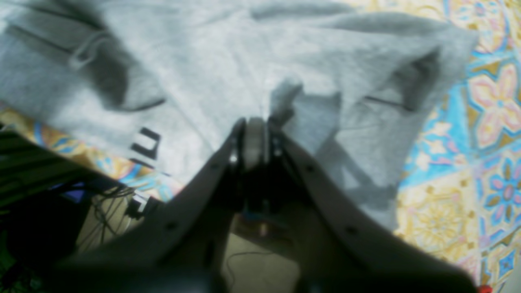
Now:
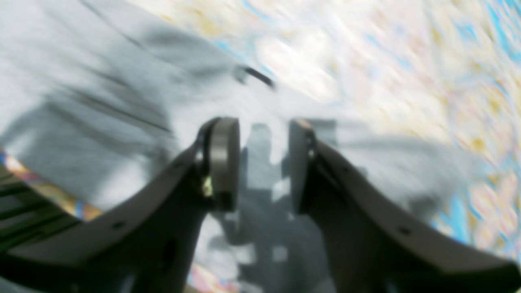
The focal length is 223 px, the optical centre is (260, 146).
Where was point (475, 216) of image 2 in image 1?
[476, 110]
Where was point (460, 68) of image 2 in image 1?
out of view
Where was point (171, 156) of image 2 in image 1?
[130, 65]
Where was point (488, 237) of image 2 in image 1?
[489, 133]
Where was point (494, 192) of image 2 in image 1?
[495, 84]
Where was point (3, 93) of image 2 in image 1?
out of view
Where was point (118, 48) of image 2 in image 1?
out of view
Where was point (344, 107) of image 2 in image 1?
out of view
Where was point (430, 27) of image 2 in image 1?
out of view
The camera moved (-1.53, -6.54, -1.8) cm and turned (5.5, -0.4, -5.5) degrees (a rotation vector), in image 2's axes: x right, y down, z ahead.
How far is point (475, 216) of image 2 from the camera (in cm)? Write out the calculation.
In image 1: (476, 110)
Lens distortion: small
With the camera's turn undone = (476, 110) rotated by (-5.5, 0.4, 5.5) degrees = (479, 152)
Shift in y = 152 - 216 = -64 px
Pixels from centre = 152 - 146 = 6 px
Depth = (focal length * move down - pixels from centre * move ahead) / shift = (223 * (-6.54) - 6 * (-1.8)) / (-64) = (-1458.42 - (-10.8)) / (-64) = -1447.62 / (-64) = 22.6 cm
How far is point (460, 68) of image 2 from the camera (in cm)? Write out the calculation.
In image 1: out of view, so can't triangulate
Estimated depth ≈ 22.0 cm
